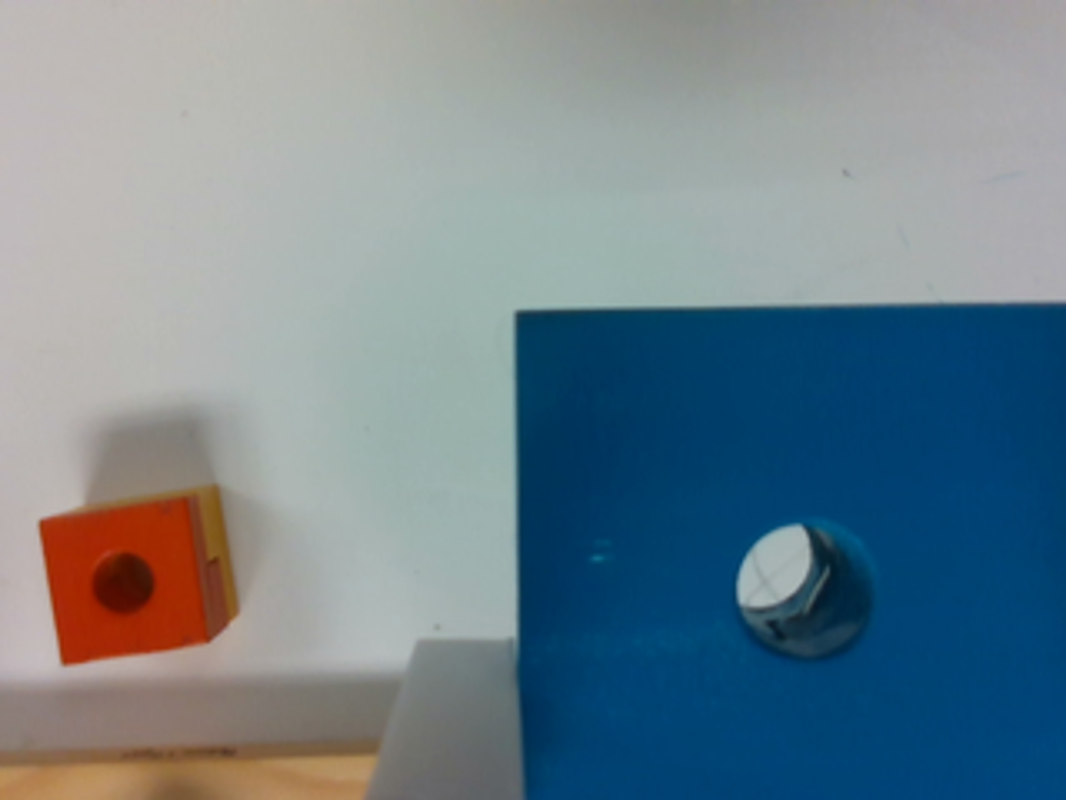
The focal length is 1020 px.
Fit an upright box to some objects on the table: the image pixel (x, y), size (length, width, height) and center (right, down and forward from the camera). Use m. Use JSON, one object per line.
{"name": "orange block with hole", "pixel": [148, 575], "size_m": [0.043, 0.041, 0.029], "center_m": [-0.109, 0.047, 0.291]}

